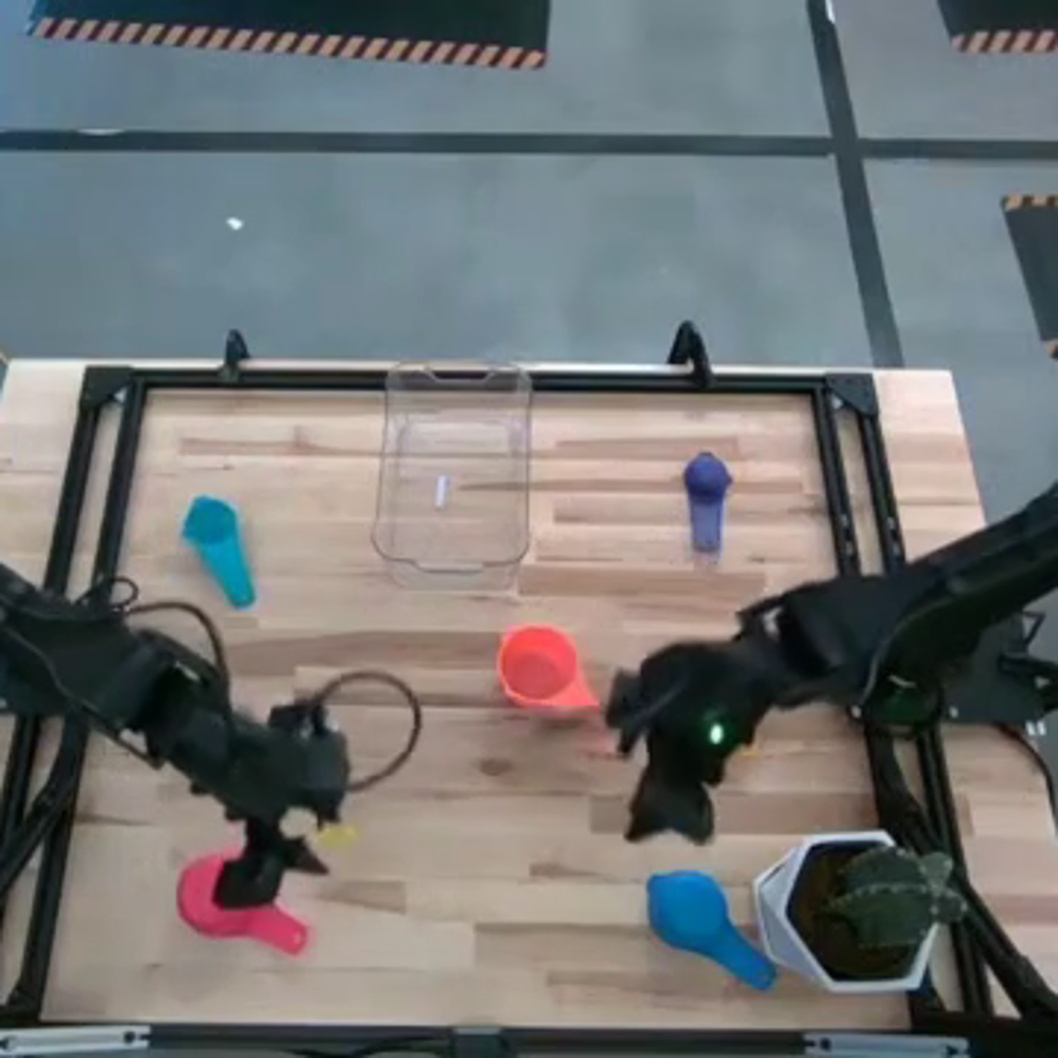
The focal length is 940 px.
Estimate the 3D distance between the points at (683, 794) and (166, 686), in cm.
39.2
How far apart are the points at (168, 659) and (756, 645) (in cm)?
42.8
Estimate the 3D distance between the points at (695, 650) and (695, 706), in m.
0.040
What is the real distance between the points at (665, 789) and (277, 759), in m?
0.290
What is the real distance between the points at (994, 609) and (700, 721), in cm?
30.1
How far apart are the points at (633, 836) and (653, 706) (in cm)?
12.7
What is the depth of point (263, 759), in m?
0.637
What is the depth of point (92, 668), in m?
0.647
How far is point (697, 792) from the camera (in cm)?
72.5
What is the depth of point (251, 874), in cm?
69.6
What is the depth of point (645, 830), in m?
0.788
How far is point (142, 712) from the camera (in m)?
0.656
